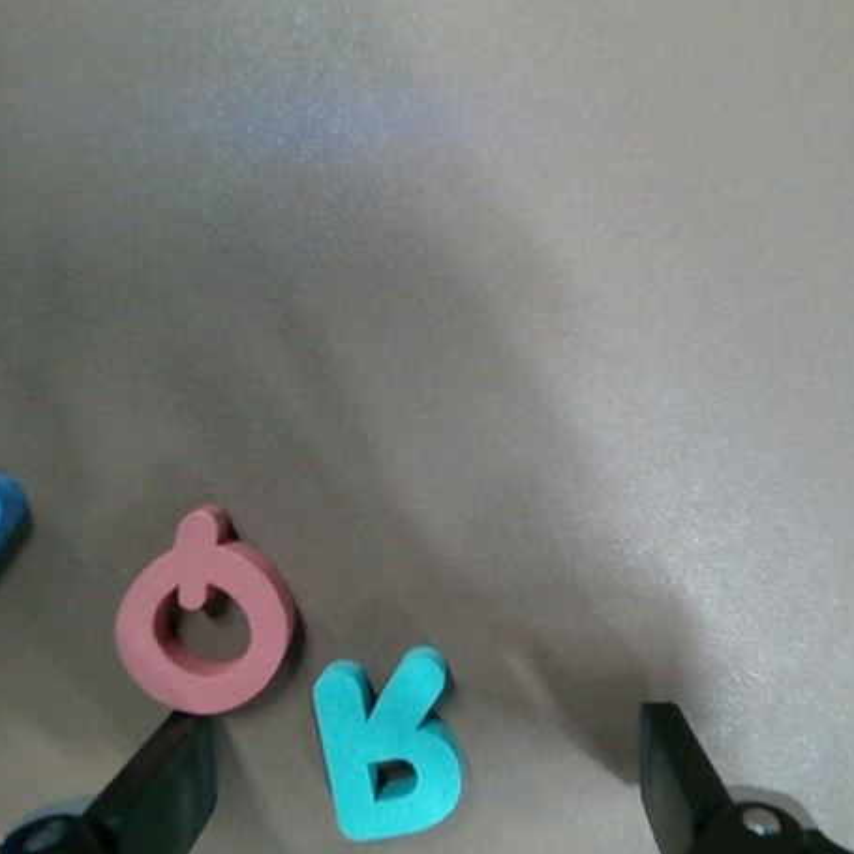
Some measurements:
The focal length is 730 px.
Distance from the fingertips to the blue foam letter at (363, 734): 27 millimetres.
